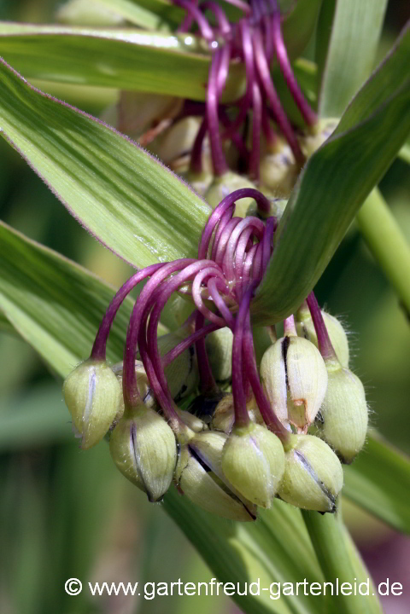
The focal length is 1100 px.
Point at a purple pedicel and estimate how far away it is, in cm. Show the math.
Position in the image: (136, 330)
Endpoints: (125, 403), (163, 265)
Apparent span = sqrt((163 - 125)^2 + (403 - 265)^2) = 143 px
Actual span ≈ 1.4 cm
Depth = focal length * actual span / apparent span = 1100 * 1.4 / 143 = 10.8 cm
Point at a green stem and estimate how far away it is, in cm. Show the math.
Position in the image: (341, 564)
Endpoints: (316, 512), (365, 613)
Apparent span = sqrt((365 - 316)^2 + (613 - 512)^2) = 112 px
Actual span ≈ 1.3 cm
Depth = focal length * actual span / apparent span = 1100 * 1.3 / 112 = 12.8 cm
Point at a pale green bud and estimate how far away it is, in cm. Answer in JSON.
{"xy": [145, 451], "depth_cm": 10.5}
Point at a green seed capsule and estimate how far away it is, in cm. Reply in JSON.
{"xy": [344, 414], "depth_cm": 10.9}
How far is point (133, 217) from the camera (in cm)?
12.0
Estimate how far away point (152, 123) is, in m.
0.16
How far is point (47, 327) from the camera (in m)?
0.14
